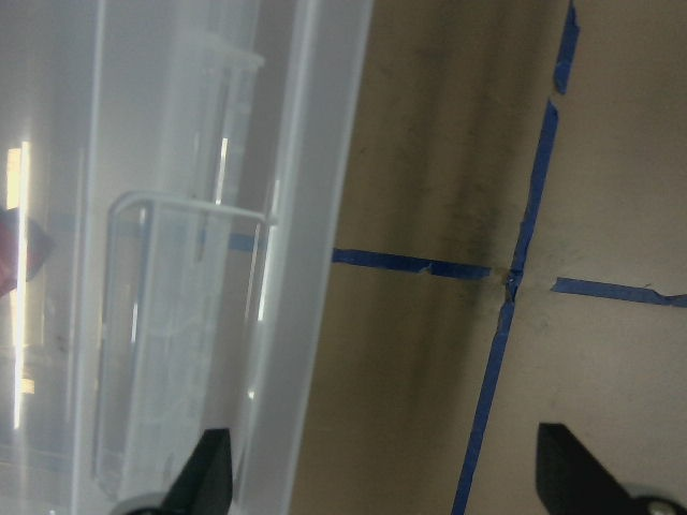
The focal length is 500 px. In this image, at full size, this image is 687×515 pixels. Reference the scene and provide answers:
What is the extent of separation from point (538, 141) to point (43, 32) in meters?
0.291

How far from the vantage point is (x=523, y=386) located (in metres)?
0.348

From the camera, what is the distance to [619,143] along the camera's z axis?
31.5cm

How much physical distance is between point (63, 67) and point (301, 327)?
20.3cm

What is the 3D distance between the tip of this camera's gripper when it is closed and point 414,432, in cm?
20.3

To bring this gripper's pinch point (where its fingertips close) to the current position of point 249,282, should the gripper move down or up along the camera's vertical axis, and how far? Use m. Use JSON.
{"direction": "up", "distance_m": 0.042}

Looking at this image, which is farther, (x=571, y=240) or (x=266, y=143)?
(x=571, y=240)

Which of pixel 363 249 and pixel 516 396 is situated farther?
pixel 516 396

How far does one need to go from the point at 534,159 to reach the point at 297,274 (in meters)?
0.166

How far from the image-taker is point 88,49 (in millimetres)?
271

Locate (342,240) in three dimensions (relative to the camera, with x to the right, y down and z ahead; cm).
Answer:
(-0.4, -0.8, 31.4)

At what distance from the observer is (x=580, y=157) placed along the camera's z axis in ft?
1.033

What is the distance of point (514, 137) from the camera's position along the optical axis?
0.309 metres

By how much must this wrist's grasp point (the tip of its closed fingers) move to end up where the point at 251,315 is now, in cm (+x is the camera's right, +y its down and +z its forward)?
(-7.3, -2.1, 15.5)

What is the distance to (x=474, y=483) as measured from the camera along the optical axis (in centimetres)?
36.2

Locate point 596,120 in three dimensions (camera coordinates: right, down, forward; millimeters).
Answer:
(154, -84, 310)

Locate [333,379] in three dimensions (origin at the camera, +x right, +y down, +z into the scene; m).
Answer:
(-0.011, 0.084, 0.334)

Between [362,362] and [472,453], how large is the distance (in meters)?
0.109

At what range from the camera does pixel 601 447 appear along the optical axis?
1.197 ft

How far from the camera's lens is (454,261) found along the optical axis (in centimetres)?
32.3

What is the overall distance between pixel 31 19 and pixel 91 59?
1.40 inches

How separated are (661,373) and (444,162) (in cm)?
22.3

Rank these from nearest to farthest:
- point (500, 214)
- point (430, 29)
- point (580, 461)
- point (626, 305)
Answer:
1. point (580, 461)
2. point (430, 29)
3. point (500, 214)
4. point (626, 305)

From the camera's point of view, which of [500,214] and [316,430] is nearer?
[500,214]

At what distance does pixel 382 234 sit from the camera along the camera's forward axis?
315 mm

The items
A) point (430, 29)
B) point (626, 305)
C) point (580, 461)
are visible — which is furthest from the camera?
point (626, 305)

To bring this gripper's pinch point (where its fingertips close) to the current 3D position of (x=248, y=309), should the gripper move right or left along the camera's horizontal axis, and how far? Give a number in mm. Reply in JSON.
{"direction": "left", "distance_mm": 75}
